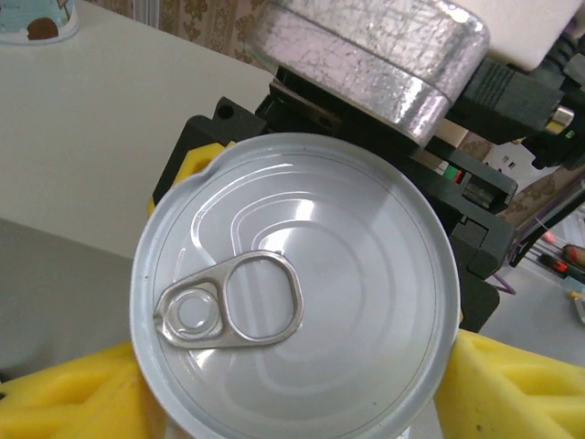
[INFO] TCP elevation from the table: 2.4 inches
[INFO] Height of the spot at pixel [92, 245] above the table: 0.0 inches
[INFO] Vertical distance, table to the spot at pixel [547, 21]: 5.5 inches
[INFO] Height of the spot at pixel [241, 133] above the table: 2.8 inches
